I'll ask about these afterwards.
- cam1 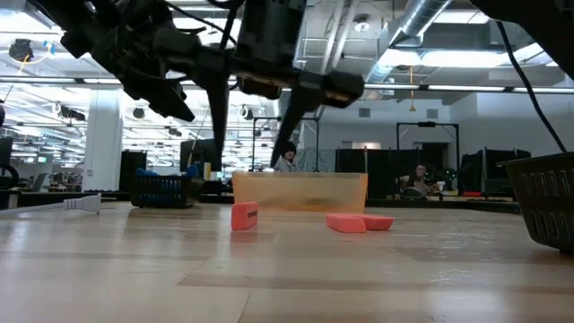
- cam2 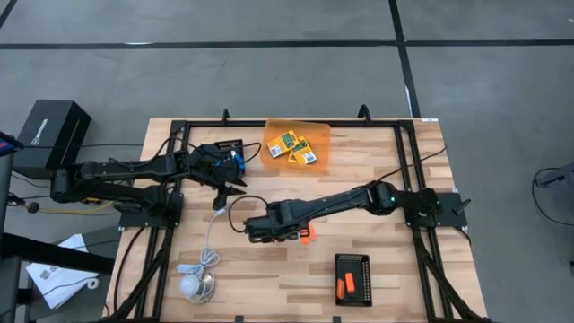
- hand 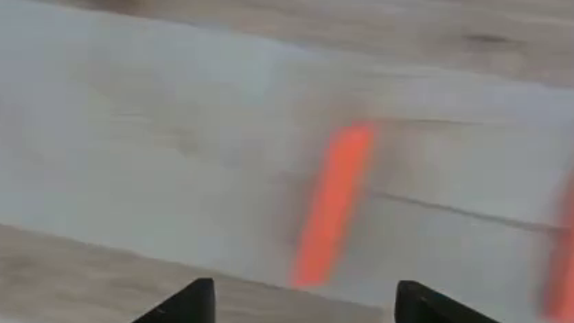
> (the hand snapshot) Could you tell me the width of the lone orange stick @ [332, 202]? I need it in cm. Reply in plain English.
The true width of the lone orange stick @ [332, 202] is 1.5cm.
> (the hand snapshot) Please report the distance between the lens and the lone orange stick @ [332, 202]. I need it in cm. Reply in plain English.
By my estimate, the lone orange stick @ [332, 202] is 15.7cm from the camera.
